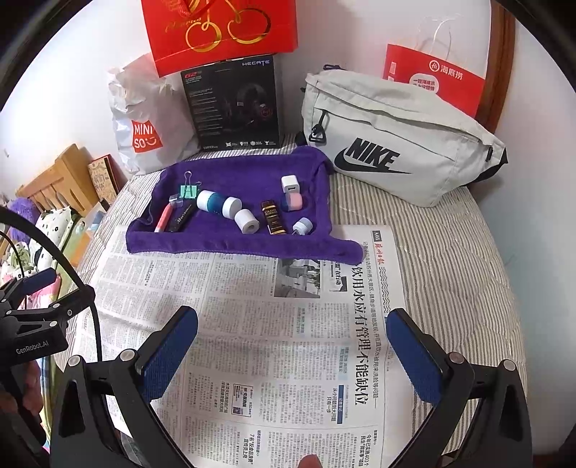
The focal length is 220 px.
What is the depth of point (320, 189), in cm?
36.0
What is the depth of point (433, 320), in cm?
24.8
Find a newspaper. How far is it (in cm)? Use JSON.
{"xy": [291, 369], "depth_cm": 22.6}
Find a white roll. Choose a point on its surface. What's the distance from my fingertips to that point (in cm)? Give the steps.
Where the fingertips would meet: at (294, 306), depth ≈ 12.9 cm
White roll: at (233, 205), depth ≈ 34.0 cm
Forward = object depth - fingertip depth = 34.0 - 12.9 = 21.1 cm
Right of the fingertips ≈ -9.5 cm
Down from the fingertips ≈ -9.9 cm
Straight-line distance = √(forward² + right² + down²) = √(21.1² + (-9.5)² + (-9.9)²) = 25.2 cm
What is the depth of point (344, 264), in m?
0.31
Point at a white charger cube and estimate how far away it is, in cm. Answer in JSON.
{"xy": [291, 184], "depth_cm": 37.2}
